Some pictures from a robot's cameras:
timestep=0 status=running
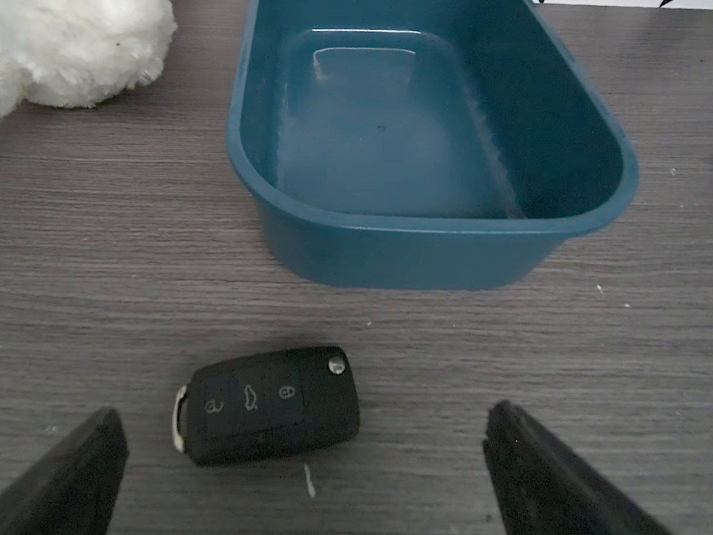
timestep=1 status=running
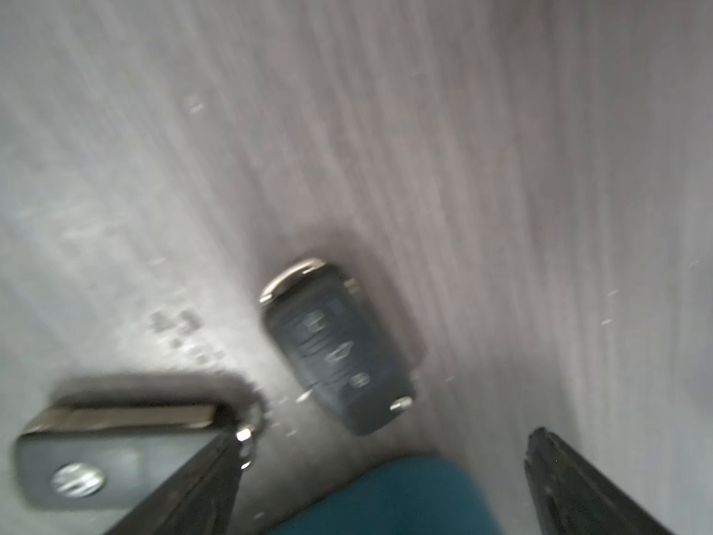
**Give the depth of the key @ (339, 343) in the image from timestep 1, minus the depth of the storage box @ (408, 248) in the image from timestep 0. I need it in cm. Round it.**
-4 cm

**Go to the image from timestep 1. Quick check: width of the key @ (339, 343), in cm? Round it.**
roughly 4 cm

